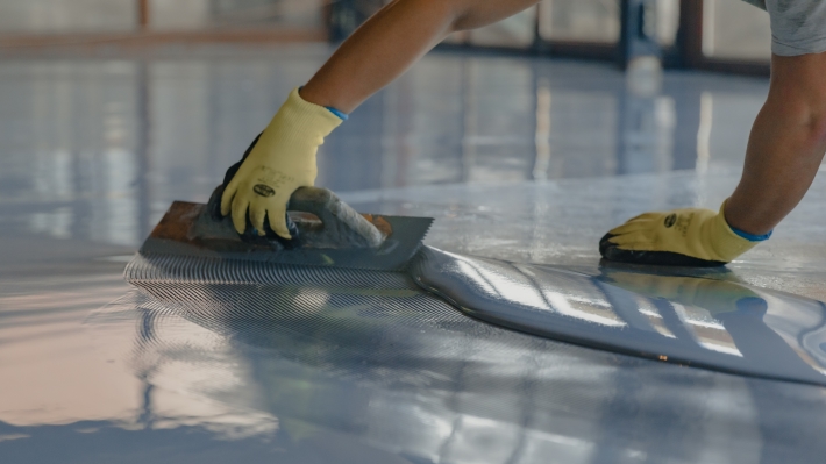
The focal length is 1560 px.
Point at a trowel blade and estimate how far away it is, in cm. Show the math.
Pixel: (321, 257)
Edges: (147, 238), (419, 248)
Apparent size = √((419 − 147)² + (248 − 238)²) = 272 px
Actual size ≈ 26.9 cm
Depth = focal length × actual size / apparent size = 1560 × 26.9 / 272 = 154.3 cm
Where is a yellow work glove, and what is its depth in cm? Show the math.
Pixel: (676, 240)
Edges: (599, 241), (757, 241)
Apparent size = 757 − 599 = 158 px
Actual size ≈ 16.1 cm
Depth = focal length × actual size / apparent size = 1560 × 16.1 / 158 = 159.0 cm
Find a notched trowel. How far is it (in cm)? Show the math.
Pixel: (307, 228)
Edges: (151, 233), (421, 237)
Apparent size = √((421 − 151)² + (237 − 233)²) = 270 px
Actual size ≈ 26.6 cm
Depth = focal length × actual size / apparent size = 1560 × 26.6 / 270 = 153.7 cm
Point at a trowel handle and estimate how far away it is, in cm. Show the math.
Pixel: (335, 219)
Edges: (294, 192), (377, 245)
Apparent size = √((377 − 294)² + (245 − 192)²) = 98 px
Actual size ≈ 9.6 cm
Depth = focal length × actual size / apparent size = 1560 × 9.6 / 98 = 152.8 cm
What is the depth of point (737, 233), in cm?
154.7
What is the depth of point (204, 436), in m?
1.116
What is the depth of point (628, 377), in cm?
122.8
